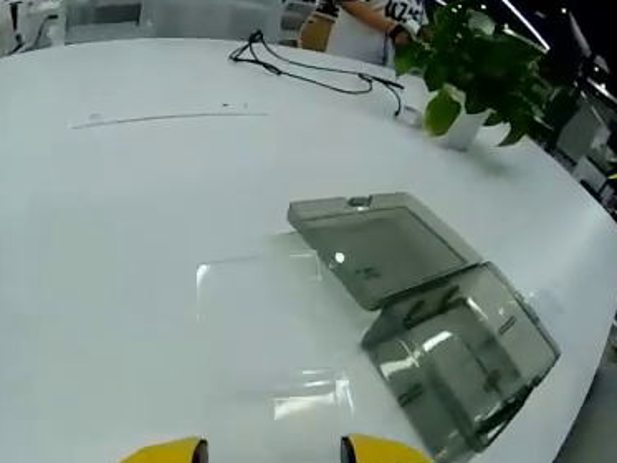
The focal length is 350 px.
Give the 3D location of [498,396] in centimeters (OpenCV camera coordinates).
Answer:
(16.7, 13.1, 24.1)

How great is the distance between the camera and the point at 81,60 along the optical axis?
587mm

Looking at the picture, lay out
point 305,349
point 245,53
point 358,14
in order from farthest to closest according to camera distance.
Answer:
point 358,14 > point 245,53 > point 305,349

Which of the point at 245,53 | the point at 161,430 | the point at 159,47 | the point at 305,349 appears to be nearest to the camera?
the point at 161,430

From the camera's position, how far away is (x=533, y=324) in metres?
0.263

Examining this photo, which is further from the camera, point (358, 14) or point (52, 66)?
point (358, 14)

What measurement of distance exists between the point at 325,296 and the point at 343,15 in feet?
4.988

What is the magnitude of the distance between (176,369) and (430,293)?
0.196 meters

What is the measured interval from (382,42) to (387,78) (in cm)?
41.9

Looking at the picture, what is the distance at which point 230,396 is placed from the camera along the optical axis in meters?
0.183

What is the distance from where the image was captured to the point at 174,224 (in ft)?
0.910

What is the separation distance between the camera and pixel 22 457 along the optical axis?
4.21 inches

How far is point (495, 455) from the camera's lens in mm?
198

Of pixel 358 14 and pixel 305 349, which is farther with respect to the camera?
pixel 358 14

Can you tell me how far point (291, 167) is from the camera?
406 mm

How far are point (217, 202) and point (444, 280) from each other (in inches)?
8.28

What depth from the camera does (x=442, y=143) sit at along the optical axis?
688 mm

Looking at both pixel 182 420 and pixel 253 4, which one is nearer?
pixel 182 420

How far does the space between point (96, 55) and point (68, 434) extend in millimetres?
812

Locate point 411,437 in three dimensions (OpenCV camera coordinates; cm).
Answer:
(7.2, 13.2, 19.5)

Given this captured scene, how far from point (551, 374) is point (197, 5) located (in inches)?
48.56

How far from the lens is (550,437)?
222 mm

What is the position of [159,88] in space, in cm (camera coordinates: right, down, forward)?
(-23.7, -24.7, 50.9)
